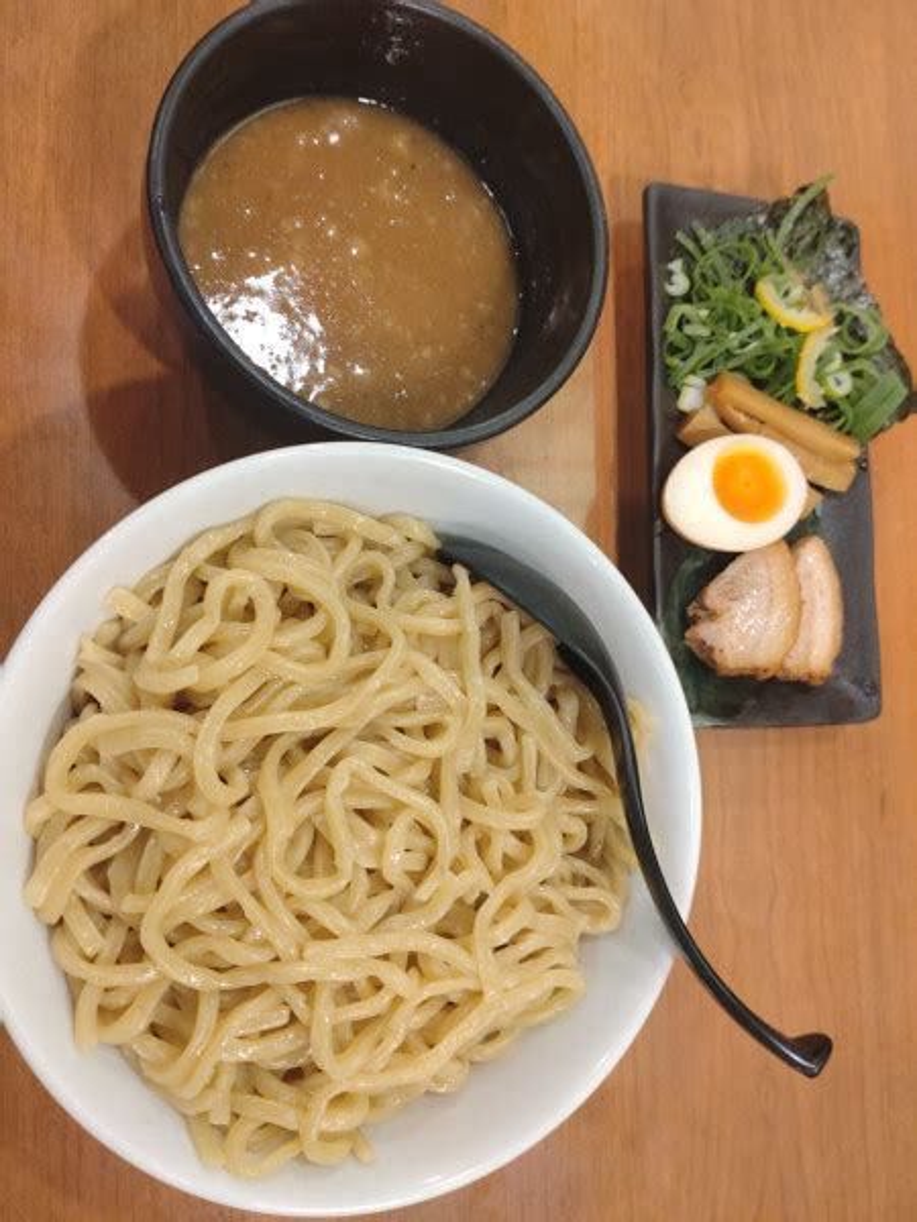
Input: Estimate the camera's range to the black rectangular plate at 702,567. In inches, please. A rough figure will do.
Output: ~26 in
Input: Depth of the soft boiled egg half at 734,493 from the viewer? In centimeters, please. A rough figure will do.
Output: ~65 cm
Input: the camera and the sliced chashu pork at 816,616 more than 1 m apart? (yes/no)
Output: No
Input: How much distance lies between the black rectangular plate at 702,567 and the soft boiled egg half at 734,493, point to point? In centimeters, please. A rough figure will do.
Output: ~3 cm
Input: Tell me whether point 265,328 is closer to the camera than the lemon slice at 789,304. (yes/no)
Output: Yes
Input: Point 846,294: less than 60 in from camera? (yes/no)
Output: Yes
